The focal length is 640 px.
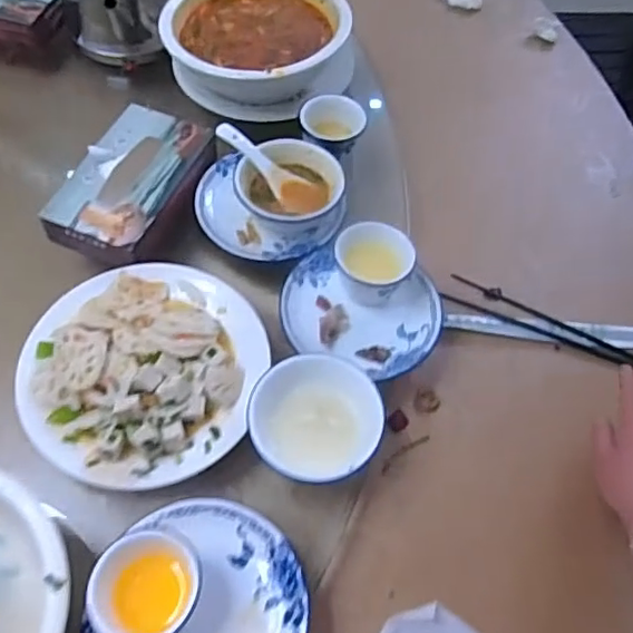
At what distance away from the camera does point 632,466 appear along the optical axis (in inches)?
21.05

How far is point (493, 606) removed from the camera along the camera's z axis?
1.781 ft

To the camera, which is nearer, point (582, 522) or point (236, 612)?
point (236, 612)

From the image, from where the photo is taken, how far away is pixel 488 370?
646 mm

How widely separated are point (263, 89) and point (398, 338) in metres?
0.357

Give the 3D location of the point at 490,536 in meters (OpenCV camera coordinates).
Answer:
(0.155, 0.196, 0.571)

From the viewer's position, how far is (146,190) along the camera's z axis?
2.128 ft

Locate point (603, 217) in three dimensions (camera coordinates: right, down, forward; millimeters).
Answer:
(344, -118, 769)

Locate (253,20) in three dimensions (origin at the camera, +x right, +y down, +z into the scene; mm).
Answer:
(-77, -363, 788)

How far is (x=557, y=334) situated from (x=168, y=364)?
0.395m

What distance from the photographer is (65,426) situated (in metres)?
0.543

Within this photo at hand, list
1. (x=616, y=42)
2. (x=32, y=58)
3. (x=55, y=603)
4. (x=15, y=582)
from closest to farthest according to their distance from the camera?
1. (x=55, y=603)
2. (x=15, y=582)
3. (x=32, y=58)
4. (x=616, y=42)

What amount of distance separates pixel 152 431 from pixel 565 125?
0.660 metres

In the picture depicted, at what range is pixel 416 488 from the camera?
0.593m

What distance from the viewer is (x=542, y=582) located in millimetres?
543

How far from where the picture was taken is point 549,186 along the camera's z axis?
31.63 inches

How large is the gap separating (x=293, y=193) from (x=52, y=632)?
1.483ft

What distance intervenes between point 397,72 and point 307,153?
27.3cm

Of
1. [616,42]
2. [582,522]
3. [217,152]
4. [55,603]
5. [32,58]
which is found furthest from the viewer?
[616,42]

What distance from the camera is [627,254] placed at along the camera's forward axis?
0.741m

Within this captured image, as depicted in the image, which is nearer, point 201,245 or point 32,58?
point 201,245

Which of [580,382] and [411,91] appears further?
[411,91]

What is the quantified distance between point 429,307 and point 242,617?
0.323 meters
